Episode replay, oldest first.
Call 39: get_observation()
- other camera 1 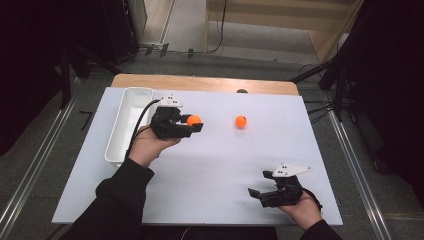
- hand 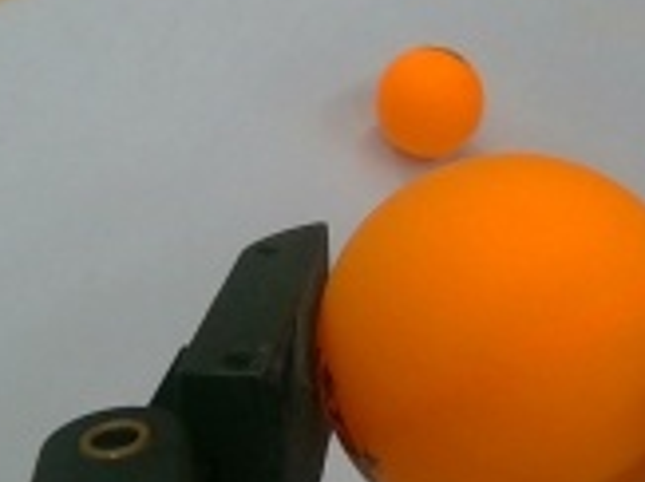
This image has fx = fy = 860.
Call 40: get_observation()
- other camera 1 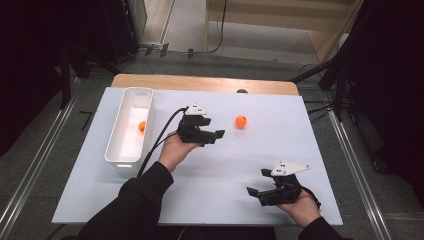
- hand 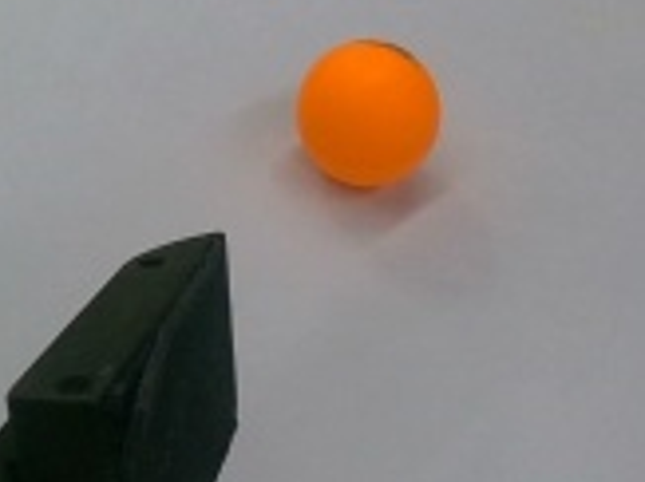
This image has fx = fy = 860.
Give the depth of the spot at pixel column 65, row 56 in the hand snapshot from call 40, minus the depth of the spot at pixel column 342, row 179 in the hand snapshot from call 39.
-45 millimetres.
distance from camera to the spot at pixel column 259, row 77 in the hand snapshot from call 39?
350 millimetres.
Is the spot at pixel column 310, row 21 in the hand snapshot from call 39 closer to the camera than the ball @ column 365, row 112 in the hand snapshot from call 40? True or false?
False.
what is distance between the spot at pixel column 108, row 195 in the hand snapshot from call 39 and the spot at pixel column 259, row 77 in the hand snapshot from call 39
83 millimetres.
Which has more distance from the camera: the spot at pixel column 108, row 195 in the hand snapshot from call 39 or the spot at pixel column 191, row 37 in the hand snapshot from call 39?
The spot at pixel column 191, row 37 in the hand snapshot from call 39.
